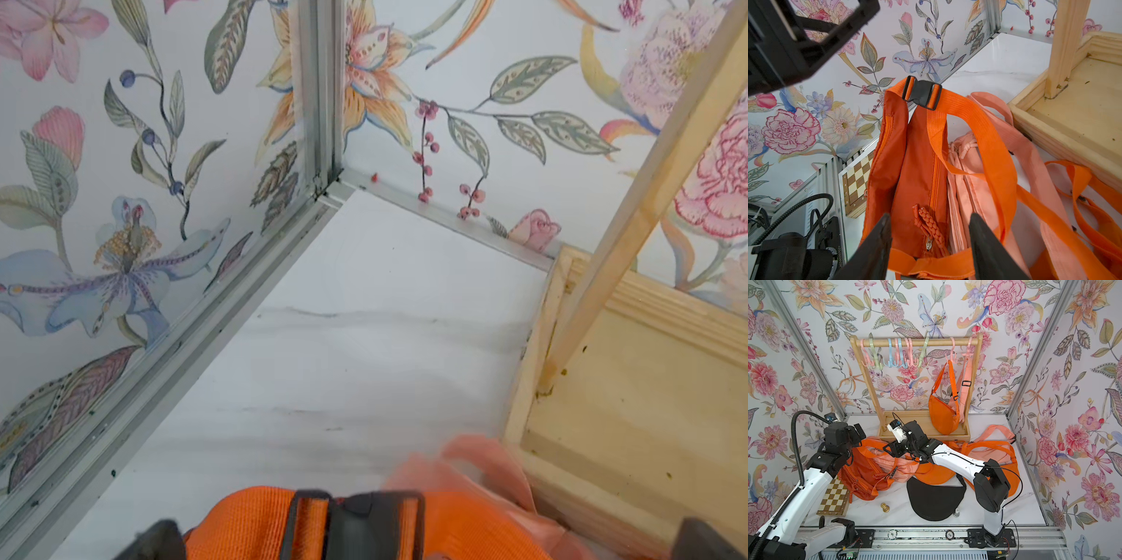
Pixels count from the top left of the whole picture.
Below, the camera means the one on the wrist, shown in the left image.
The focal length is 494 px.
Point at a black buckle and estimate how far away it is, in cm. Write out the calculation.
Location: (348, 550)
Endpoints: (279, 552), (422, 554)
Apparent size = √((422 - 279)² + (554 - 552)²) = 143 px
Actual size ≈ 6.1 cm
Distance from the camera = focal length × actual size / apparent size = 494 × 6.1 / 143 = 21.1 cm
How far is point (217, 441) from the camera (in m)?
0.386
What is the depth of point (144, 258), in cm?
43.1
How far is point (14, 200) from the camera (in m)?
0.309
